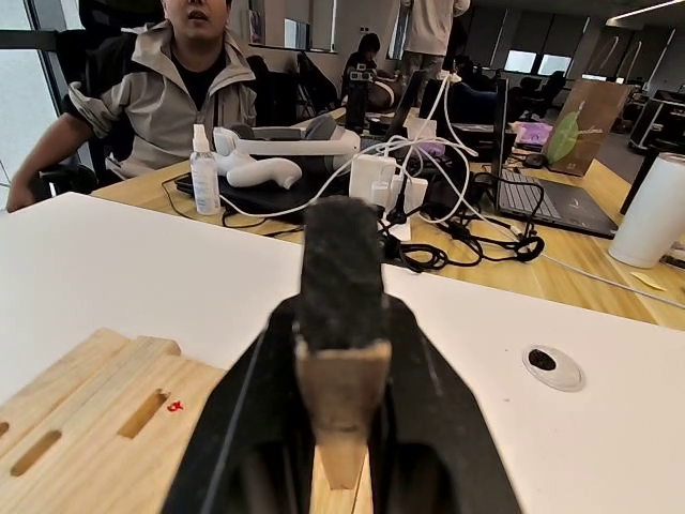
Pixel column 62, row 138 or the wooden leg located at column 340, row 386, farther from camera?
Pixel column 62, row 138, it's more distant.
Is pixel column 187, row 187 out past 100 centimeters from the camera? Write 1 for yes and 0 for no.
0
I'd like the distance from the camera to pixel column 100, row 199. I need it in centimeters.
Estimated at 53.9 centimeters.
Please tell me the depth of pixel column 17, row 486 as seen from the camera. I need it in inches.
About 6.9 inches from the camera.
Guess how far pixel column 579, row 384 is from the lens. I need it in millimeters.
I'd say 313 millimeters.
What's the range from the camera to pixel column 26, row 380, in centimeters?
Approximately 25.8 centimeters.
